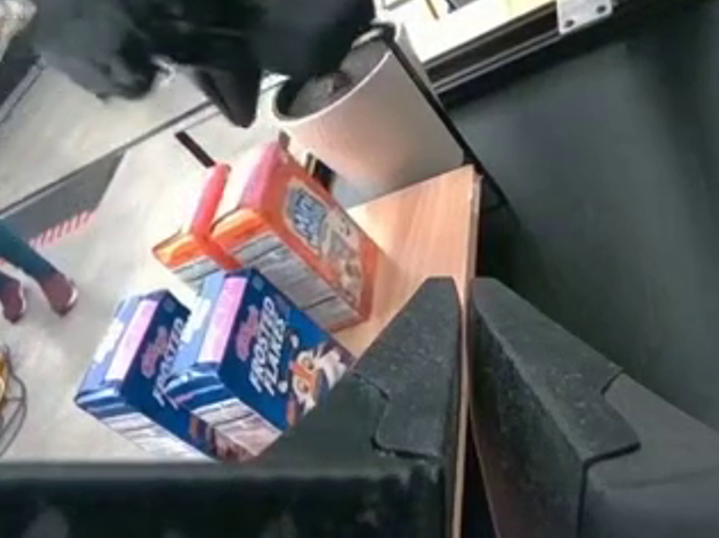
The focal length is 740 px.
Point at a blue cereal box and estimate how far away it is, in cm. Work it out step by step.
Location: (263, 363)
Endpoints: (196, 415), (293, 306)
Apparent size = sqrt((293 - 196)^2 + (415 - 306)^2) = 146 px
True size ≈ 7.9 cm
Distance = focal length * true size / apparent size = 740 * 7.9 / 146 = 40.0 cm
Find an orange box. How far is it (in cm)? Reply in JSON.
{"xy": [192, 256], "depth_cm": 48.9}
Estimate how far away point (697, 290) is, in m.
0.440
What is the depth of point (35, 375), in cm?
271.5
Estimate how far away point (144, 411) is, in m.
0.416
